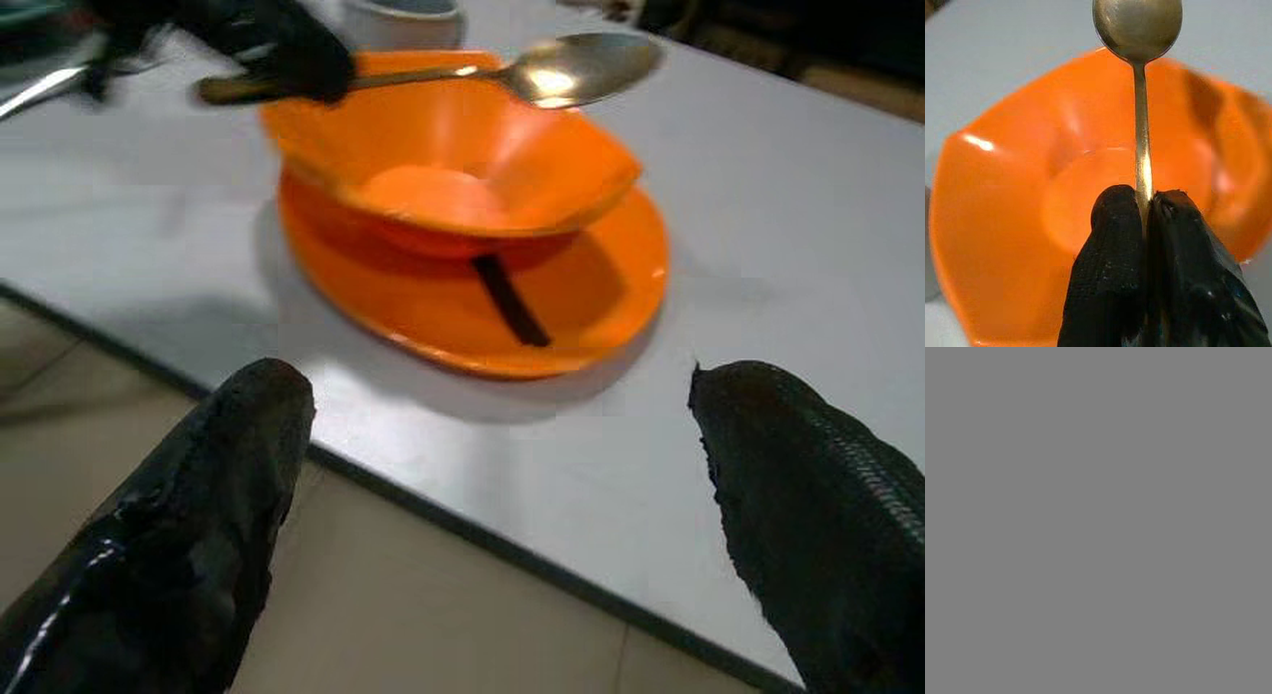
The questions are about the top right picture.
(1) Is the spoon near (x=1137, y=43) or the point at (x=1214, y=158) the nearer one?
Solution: The spoon near (x=1137, y=43)
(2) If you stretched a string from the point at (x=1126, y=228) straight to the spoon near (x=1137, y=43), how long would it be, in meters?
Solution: About 0.089 meters
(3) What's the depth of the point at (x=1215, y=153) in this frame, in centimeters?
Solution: About 19.3 centimeters
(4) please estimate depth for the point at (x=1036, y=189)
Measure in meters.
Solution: About 0.233 meters
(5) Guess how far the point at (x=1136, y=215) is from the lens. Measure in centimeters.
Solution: About 7.5 centimeters
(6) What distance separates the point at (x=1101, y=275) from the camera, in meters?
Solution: About 0.060 meters
